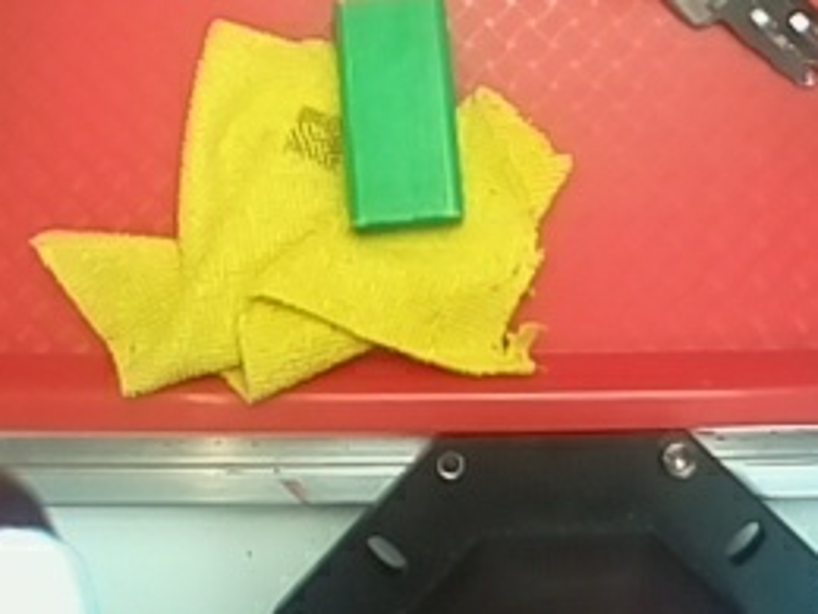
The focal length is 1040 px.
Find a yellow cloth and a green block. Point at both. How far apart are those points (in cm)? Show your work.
Yellow cloth: pixel (297, 218), depth ≈ 26.6 cm
Green block: pixel (394, 108), depth ≈ 26.1 cm
Gap in the image plane ≈ 3.8 cm
Depth gap = 26.6 − 26.1 = 0.5 cm
Straight-line distance = √(gap in the image plane² + depth gap²) = √(3.8² + 0.5²) = 3.8 cm
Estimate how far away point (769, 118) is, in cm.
28.6
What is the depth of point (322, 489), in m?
0.275
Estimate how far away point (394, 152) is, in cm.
26.0
